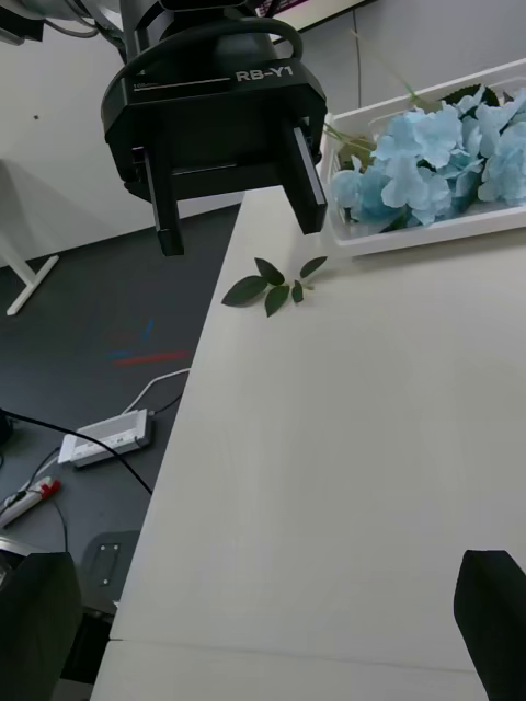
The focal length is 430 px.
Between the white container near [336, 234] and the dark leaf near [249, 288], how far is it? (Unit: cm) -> approximately 14.4cm
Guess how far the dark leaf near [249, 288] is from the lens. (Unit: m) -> approximately 0.624m
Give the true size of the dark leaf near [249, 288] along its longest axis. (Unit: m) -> approximately 0.064m
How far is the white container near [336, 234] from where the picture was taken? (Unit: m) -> approximately 0.571m
